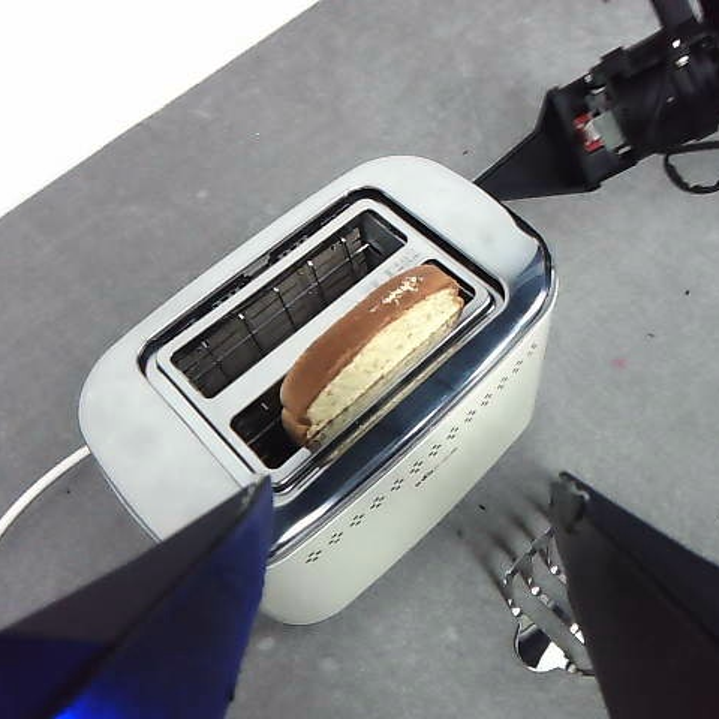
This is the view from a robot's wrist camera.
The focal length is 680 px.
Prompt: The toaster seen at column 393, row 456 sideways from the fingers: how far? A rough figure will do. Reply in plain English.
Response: The left/right displacement of the toaster seen at column 393, row 456 relative to the tool tip is 10 mm to the left.

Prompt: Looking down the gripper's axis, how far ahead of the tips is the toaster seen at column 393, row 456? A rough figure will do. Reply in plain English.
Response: Ignoring sideways offset, the toaster seen at column 393, row 456 is ahead of the fingertips along the tool axis by 173 mm.

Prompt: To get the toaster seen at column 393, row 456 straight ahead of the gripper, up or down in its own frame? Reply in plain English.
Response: In the gripper's frame, pointing straight at the toaster seen at column 393, row 456 requires the gripper to move down.

